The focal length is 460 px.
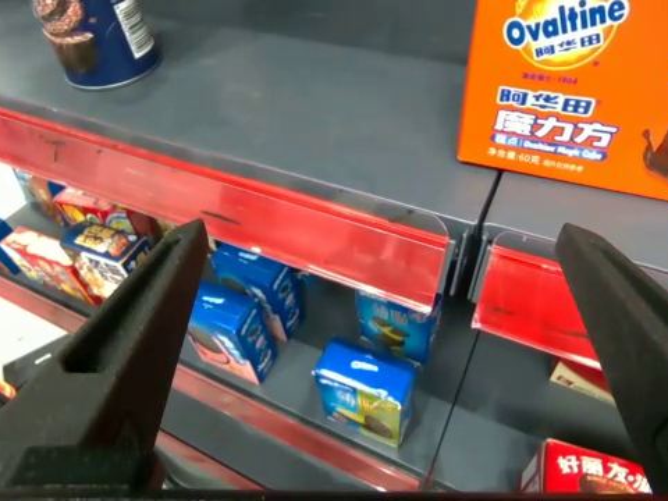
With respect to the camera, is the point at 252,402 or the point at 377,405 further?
the point at 252,402

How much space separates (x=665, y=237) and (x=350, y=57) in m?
0.226

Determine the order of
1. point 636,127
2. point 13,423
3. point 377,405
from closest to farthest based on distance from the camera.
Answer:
point 13,423, point 636,127, point 377,405

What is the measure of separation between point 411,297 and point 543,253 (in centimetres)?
6.8

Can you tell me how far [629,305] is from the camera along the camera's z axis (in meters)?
0.090

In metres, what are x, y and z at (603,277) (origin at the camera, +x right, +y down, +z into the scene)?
(0.060, 0.006, 0.098)

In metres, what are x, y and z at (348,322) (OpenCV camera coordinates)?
(0.021, 0.101, 0.641)

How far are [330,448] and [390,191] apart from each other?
1.421ft

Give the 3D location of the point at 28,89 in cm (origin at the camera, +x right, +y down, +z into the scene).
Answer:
(-21.9, -11.6, 33.4)

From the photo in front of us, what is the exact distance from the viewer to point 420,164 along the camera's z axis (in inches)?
9.34

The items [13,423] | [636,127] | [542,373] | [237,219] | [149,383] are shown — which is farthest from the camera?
[542,373]

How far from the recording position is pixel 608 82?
0.577 ft

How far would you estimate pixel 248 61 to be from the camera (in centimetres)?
33.1

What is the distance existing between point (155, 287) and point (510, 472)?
0.524 metres

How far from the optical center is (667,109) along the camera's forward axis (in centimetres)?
17.4

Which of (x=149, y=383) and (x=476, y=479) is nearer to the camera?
(x=149, y=383)

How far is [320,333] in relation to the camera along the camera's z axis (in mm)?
637

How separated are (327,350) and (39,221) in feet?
2.198

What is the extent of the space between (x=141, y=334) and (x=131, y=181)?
9.04 inches

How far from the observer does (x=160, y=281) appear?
9.8 cm

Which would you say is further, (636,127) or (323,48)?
(323,48)

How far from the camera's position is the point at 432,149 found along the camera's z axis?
24.4 centimetres

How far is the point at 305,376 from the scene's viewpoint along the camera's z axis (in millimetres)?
598
